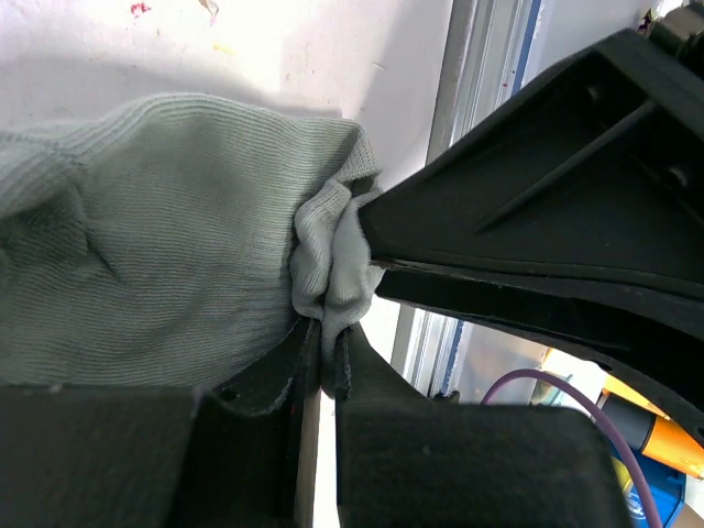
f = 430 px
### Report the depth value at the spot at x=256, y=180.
Roughly 10.7 centimeters.

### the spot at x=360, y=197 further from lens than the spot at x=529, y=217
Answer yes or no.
Yes.

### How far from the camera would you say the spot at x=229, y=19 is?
Roughly 9.3 centimeters.

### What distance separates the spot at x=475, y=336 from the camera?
Roughly 32.3 centimeters.

